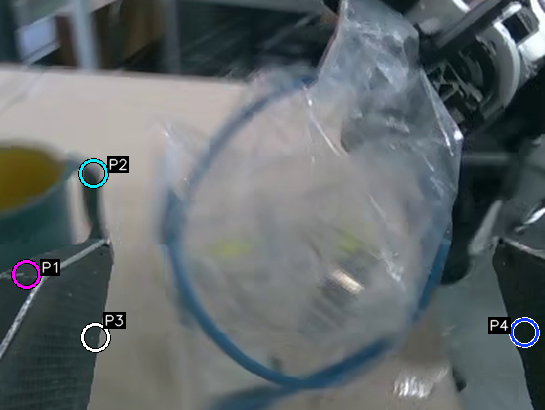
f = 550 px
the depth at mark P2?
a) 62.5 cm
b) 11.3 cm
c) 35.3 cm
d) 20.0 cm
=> c
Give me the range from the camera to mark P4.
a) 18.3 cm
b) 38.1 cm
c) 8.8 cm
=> c
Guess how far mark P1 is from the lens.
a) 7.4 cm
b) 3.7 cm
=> a
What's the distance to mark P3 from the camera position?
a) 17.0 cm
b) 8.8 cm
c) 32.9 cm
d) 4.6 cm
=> b
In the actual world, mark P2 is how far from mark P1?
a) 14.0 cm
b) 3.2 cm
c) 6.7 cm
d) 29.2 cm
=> d
